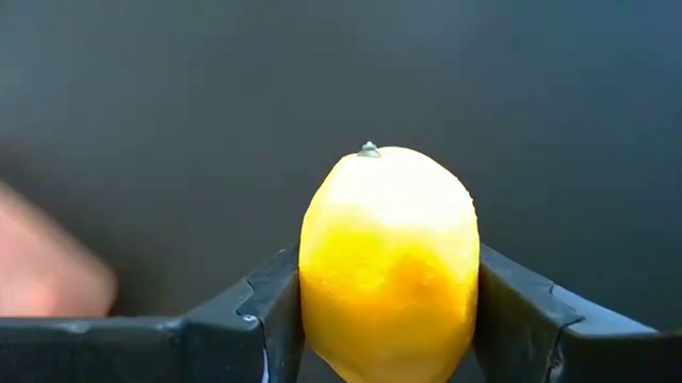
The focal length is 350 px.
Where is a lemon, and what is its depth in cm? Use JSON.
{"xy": [389, 254], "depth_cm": 7.4}
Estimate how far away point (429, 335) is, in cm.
7.6
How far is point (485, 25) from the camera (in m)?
0.201
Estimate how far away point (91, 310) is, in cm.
19.4
